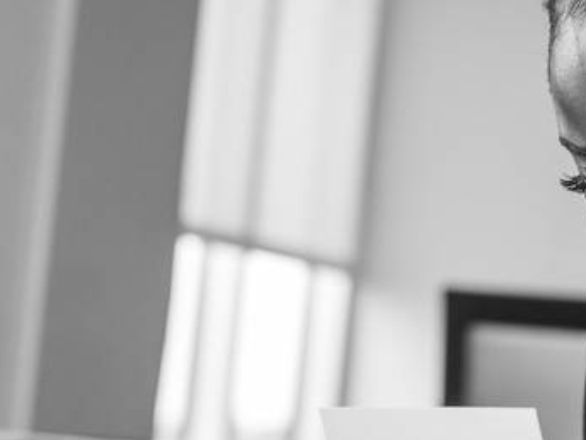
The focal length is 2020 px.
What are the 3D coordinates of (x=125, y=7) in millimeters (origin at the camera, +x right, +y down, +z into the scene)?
(-387, -491, 4702)

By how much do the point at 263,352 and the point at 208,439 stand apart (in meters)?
0.53

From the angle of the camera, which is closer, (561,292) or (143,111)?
(143,111)

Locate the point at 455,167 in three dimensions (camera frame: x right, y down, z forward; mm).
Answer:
(686, -219, 8493)

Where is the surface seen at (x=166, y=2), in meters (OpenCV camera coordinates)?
(-0.30, -0.52, 4.86)

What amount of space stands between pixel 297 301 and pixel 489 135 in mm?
1206

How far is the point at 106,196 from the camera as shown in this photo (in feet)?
15.4

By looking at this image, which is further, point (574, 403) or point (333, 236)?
point (333, 236)

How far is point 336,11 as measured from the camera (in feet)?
26.5

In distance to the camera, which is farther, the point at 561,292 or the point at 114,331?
the point at 561,292

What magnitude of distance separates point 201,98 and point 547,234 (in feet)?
6.29

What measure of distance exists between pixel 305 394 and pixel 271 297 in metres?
0.52

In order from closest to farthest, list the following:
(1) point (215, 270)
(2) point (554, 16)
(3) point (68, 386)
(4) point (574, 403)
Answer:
(2) point (554, 16), (4) point (574, 403), (3) point (68, 386), (1) point (215, 270)

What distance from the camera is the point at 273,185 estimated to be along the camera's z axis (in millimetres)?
7632

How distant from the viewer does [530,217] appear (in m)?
8.36

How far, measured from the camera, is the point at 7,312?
14.6 ft

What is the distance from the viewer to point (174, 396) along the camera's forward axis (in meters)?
6.93

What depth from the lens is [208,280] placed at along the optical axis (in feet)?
23.2

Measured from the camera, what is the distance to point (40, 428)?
4.52 metres

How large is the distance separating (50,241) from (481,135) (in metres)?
4.24

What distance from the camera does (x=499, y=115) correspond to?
27.7 feet

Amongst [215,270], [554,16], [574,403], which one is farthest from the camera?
[215,270]

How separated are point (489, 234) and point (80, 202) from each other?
4049mm
